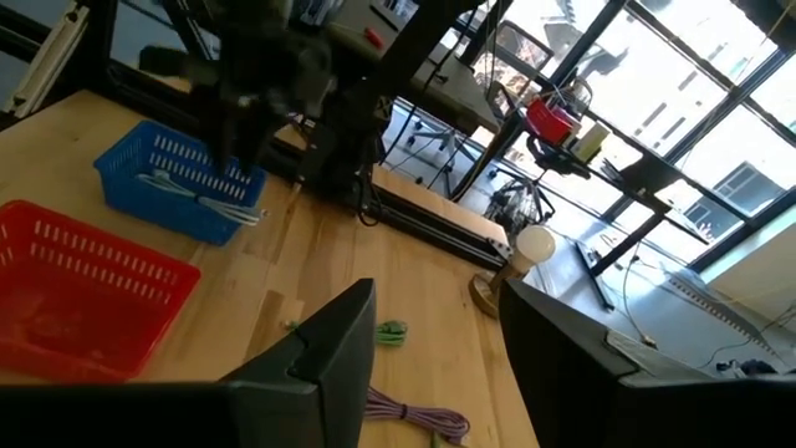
Please estimate how far the red basket at [95, 291] lies ahead of the gripper tips along its pointing axis. (in m) Answer in a sentence.
The forward distance from the fingertips along the gripper's axis to the red basket at [95, 291] is 0.219 meters.

What lateral offset do the fingertips have to make up to be aligned with the red basket at [95, 291], in m? Answer in a sentence.
The lateral shift required before the jaws line up with the red basket at [95, 291] is 0.292 meters to the left.

